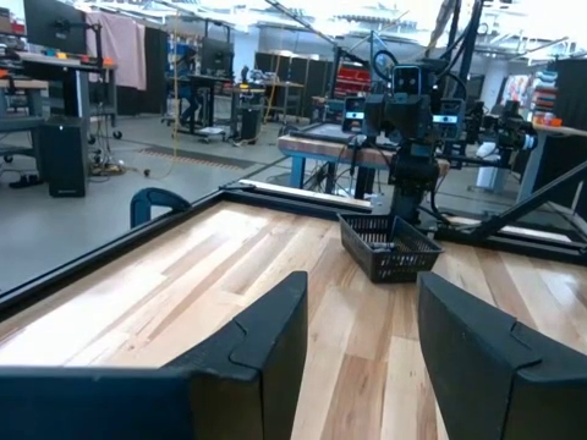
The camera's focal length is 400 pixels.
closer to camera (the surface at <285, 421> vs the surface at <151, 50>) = surface at <285, 421>
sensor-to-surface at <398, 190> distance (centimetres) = 72.4
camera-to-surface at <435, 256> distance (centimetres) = 53.0
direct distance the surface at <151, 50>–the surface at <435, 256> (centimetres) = 609.1
